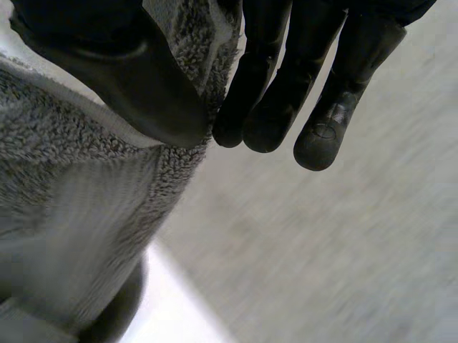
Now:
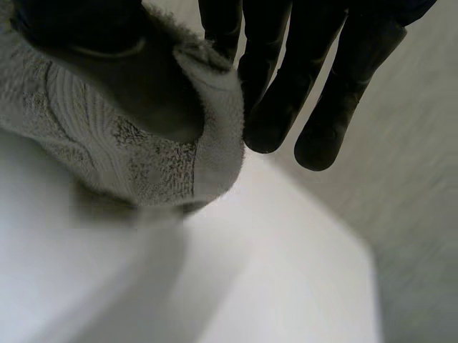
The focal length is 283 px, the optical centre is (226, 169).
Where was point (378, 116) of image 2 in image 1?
[290, 222]
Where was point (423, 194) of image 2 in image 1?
[326, 322]
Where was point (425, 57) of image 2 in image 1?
[343, 168]
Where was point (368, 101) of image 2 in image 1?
[281, 202]
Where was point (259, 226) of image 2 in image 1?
out of view
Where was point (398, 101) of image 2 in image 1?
[312, 208]
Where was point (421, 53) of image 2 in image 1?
[340, 163]
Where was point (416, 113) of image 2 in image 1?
[329, 227]
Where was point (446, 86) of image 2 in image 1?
[360, 203]
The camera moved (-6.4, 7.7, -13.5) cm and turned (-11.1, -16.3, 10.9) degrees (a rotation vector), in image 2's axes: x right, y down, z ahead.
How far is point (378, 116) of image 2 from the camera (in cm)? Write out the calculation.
Same point in image 1: (290, 222)
Lens distortion: small
Without the rotation = (290, 222) rotated by (11.1, 16.3, -10.9) degrees = (386, 147)
Shift in y = 147 − 116 = 31 px
Pixels from centre = 147 − 169 = -22 px
Depth = (focal length × move down − pixels from centre × move ahead) ÷ shift = (283 × 7.7 − (-22) × (-13.5)) ÷ 31 = (2179.1 − 297) ÷ 31 = 1882.1 ÷ 31 = 60.7 cm
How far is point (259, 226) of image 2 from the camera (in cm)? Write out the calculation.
Same point in image 1: out of view, so can't triangulate
Depth by eye ≈ 46.7 cm
